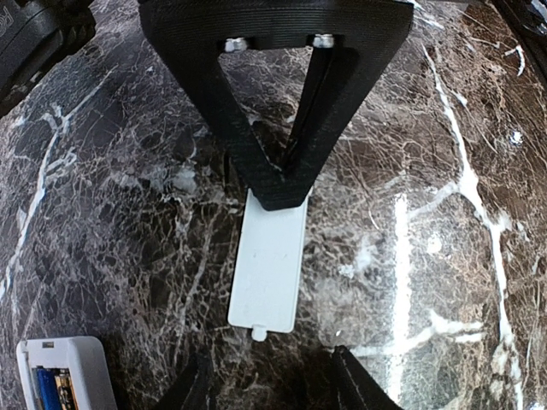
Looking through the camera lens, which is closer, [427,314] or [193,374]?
[193,374]

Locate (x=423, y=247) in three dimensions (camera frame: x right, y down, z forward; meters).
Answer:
(0.065, 0.017, 0.109)

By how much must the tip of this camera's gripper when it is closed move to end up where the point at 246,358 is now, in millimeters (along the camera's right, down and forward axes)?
(-10, 1, 4)

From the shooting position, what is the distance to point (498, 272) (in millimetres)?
103

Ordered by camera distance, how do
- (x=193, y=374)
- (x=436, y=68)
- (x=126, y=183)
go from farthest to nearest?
(x=436, y=68) → (x=126, y=183) → (x=193, y=374)

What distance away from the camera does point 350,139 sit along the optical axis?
0.127 m

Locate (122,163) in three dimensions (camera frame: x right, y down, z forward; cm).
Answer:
(-6.7, -2.0, 12.6)

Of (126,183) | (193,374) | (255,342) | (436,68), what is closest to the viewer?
(193,374)

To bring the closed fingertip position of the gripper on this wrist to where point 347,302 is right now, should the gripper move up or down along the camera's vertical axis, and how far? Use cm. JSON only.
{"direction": "up", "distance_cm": 1.8}

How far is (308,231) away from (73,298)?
4.11 inches

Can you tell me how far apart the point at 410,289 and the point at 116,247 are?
0.399 feet

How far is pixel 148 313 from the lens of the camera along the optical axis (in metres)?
0.103

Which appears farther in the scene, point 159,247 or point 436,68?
point 436,68

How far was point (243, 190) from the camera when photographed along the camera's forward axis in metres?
0.119

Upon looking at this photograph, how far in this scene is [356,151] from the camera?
12.5cm

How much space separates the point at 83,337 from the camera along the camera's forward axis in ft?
0.288

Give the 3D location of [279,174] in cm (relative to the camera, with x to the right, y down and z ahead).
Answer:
(0.4, -1.1, 9.9)

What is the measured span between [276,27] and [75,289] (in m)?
0.124

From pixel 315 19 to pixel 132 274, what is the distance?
0.109 m

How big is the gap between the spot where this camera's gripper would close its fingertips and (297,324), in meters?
0.017

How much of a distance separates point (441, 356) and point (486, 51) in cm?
20.9

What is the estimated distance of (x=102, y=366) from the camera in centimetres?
8.8

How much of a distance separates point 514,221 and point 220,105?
0.482ft

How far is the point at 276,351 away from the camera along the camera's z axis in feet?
0.320

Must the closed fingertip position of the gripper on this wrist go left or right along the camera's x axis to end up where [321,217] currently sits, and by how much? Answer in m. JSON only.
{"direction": "right", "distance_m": 0.020}

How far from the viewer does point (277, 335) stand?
10.0 cm
